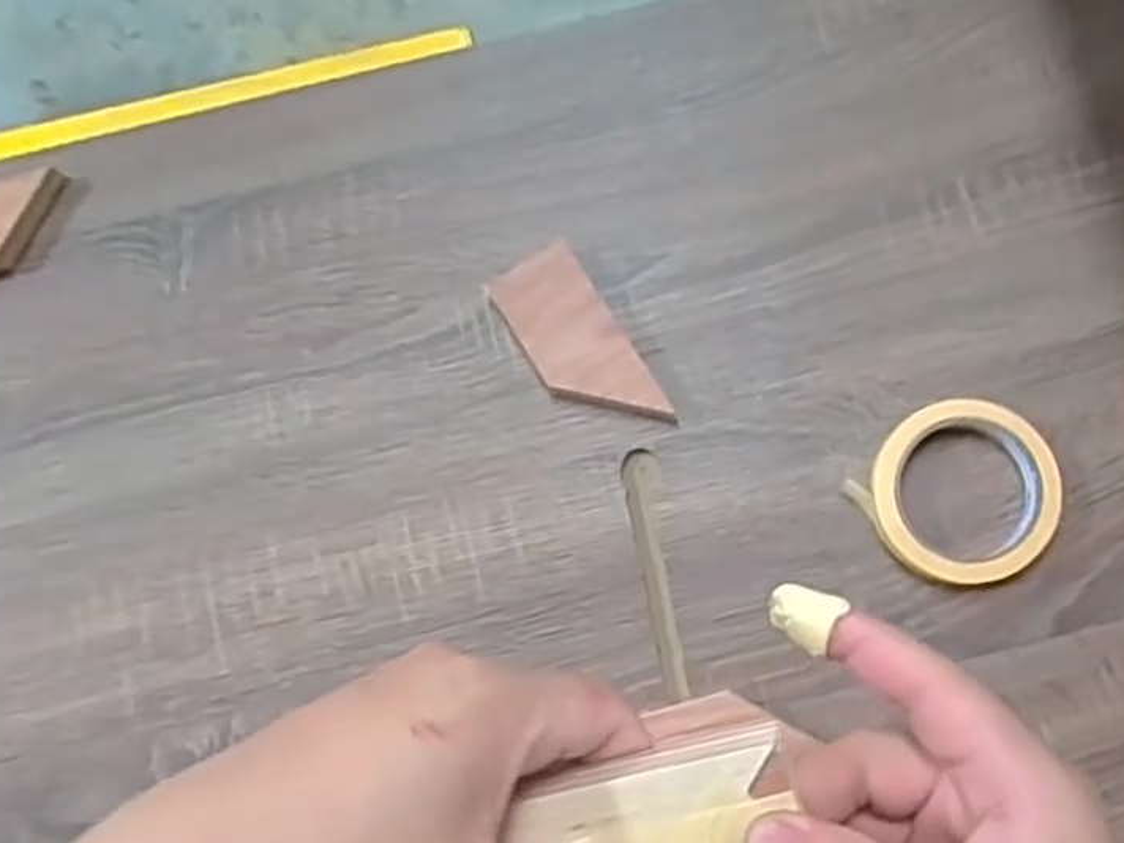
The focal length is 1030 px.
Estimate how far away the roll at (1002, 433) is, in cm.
57.2
